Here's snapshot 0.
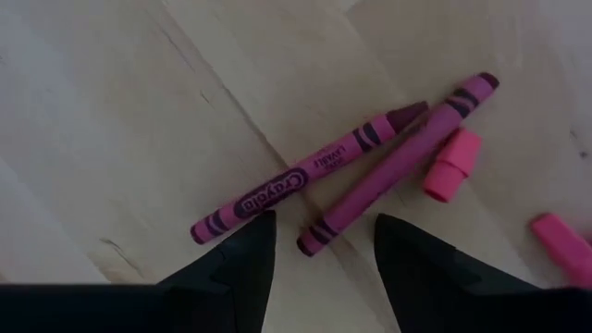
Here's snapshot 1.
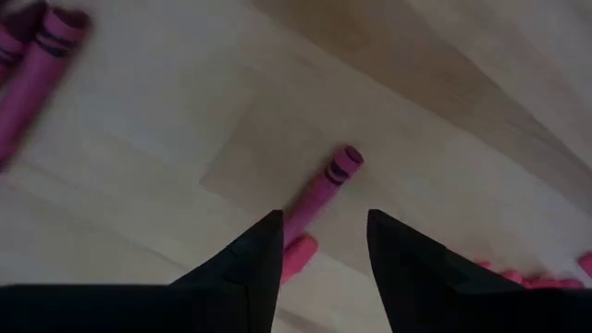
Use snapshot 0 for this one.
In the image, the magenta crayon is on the right.
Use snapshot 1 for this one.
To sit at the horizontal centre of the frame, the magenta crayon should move right.
